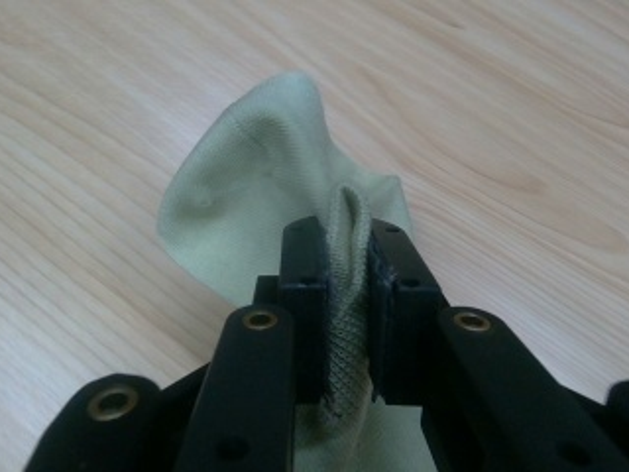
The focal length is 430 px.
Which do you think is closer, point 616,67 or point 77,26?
point 77,26

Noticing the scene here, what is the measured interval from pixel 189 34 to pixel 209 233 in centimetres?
12.0

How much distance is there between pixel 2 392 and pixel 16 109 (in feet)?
0.38

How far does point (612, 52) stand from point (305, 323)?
0.25 m

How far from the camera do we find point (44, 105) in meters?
0.18

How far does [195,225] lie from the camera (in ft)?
0.45

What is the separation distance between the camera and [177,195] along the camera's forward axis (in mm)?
134

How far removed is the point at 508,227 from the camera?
18.8cm

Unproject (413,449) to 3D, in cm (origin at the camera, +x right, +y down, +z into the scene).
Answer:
(2.7, 5.9, 11.9)

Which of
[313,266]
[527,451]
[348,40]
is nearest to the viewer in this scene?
[527,451]

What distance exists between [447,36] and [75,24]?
0.18 m

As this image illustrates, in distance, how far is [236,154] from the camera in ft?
0.43

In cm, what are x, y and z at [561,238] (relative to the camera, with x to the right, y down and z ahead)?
(10.7, 0.1, 18.9)

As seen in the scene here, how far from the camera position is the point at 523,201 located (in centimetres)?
19.3

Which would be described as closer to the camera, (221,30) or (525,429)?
(525,429)

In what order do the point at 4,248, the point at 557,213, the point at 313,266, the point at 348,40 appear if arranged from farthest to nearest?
1. the point at 348,40
2. the point at 557,213
3. the point at 4,248
4. the point at 313,266

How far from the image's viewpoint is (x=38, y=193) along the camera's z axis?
0.17 metres

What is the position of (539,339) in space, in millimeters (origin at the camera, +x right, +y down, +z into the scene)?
(89, 41, 171)

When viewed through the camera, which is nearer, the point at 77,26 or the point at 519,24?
the point at 77,26

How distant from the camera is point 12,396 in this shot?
0.14 m

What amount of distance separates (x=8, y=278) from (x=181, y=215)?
7.7 centimetres

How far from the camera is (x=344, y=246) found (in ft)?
0.34

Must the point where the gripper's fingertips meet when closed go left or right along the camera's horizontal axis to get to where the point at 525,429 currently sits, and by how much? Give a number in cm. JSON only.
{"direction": "right", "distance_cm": 2.0}

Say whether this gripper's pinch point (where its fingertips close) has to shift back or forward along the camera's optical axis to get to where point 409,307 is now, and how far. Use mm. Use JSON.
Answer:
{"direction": "back", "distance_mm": 37}

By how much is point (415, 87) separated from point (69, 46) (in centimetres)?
16.4

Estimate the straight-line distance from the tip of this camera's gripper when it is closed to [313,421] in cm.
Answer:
4.0

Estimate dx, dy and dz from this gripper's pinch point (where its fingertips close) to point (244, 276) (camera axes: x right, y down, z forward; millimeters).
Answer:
(-27, 7, 27)
